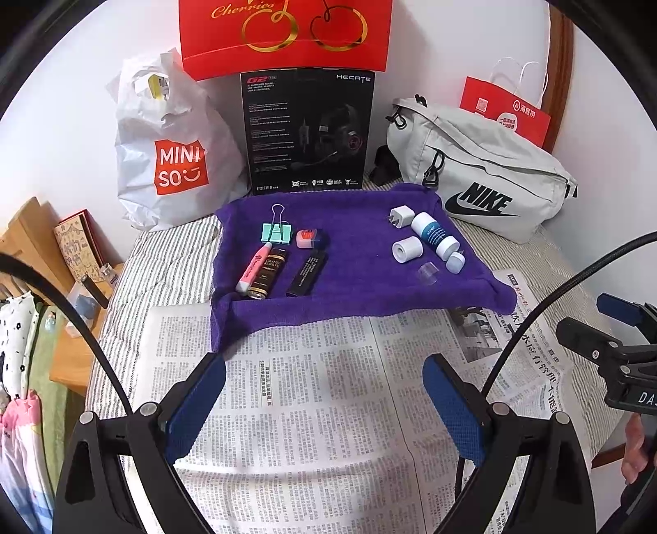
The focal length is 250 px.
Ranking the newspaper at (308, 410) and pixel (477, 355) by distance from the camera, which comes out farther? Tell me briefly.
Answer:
Looks like pixel (477, 355).
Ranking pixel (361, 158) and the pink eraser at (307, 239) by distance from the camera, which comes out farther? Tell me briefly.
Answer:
Looks like pixel (361, 158).
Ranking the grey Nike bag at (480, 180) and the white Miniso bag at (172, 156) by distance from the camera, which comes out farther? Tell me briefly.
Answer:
Looks like the grey Nike bag.
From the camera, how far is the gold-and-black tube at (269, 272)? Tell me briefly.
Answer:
298 mm, roughly.
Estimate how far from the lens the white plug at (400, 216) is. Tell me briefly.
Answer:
Estimated at 363 mm.
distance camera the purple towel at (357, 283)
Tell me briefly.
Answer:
Maybe 304 mm.
